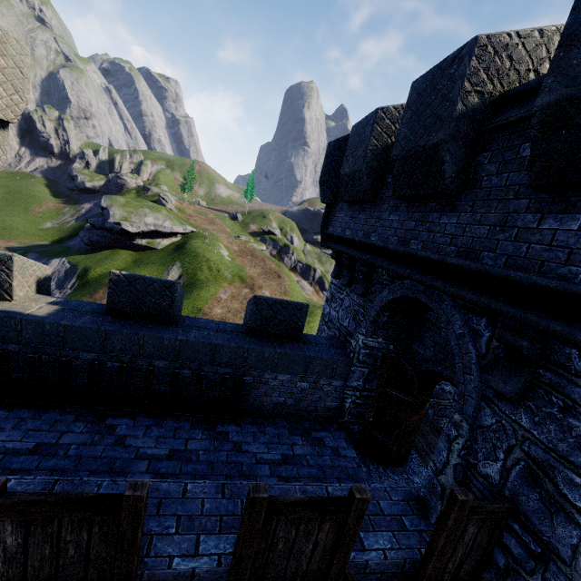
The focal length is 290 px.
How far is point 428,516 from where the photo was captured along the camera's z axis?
389 cm

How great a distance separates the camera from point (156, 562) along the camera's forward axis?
110 inches

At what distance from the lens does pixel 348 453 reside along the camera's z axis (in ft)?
20.5

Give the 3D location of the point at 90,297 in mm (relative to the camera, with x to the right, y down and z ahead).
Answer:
(-23364, 795, 33906)

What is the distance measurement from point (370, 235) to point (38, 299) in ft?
23.7

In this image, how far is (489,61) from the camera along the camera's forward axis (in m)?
3.55

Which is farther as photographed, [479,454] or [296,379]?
[296,379]

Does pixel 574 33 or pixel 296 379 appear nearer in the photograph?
pixel 574 33

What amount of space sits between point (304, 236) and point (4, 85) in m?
71.0

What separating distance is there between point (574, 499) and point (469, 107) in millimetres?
4317

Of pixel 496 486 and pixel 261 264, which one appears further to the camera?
pixel 261 264

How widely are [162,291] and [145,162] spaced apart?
80318 millimetres

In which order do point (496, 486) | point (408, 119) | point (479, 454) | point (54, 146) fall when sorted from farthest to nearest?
point (54, 146)
point (408, 119)
point (479, 454)
point (496, 486)

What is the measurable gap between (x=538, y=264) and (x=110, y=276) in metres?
6.88

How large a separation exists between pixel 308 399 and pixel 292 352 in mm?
1313

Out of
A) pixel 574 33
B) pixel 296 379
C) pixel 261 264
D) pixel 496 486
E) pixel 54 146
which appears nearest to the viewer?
pixel 574 33

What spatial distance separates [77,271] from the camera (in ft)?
126

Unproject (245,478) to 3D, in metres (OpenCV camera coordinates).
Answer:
(-0.78, 3.29, 5.07)

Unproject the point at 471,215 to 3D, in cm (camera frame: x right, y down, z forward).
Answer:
(231, -96, 371)

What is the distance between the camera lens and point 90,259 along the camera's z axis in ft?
133

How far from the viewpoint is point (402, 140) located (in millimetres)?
4664

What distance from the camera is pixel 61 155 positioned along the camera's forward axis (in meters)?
71.2

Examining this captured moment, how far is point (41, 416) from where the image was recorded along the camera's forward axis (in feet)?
17.7
